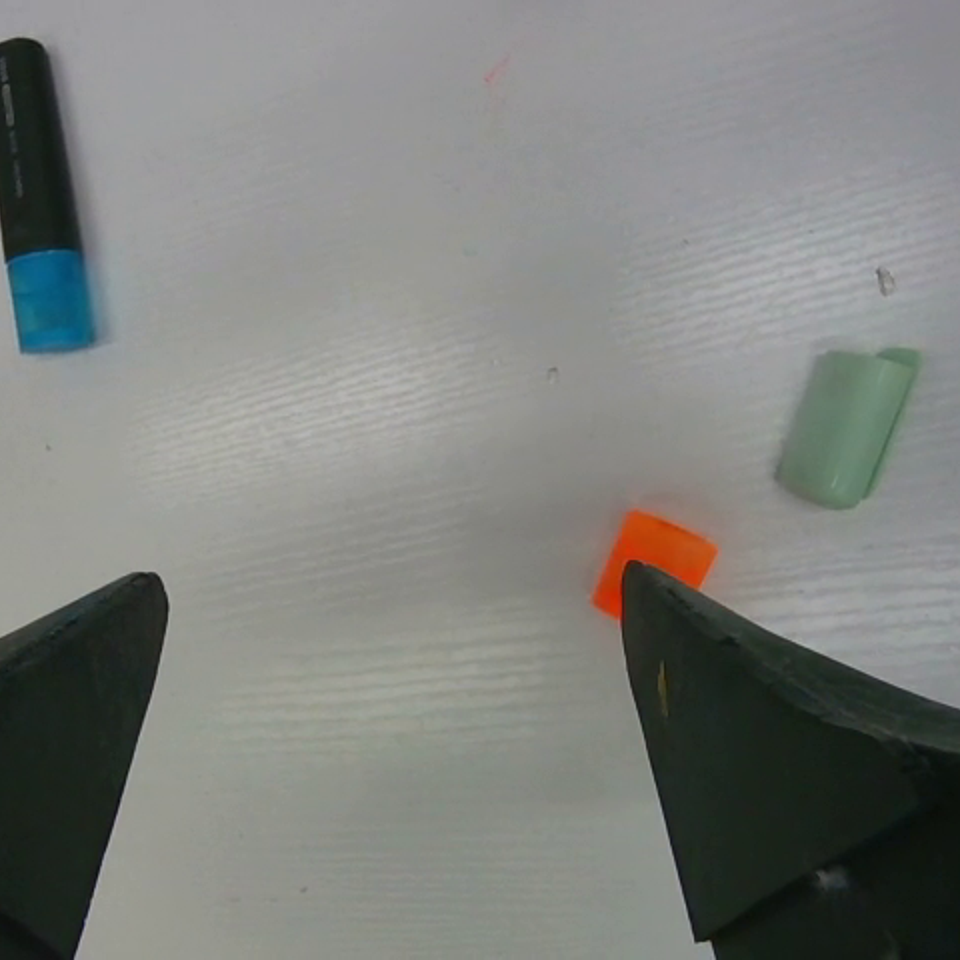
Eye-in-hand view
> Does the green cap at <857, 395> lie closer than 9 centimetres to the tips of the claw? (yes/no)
no
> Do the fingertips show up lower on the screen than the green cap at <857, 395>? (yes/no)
yes
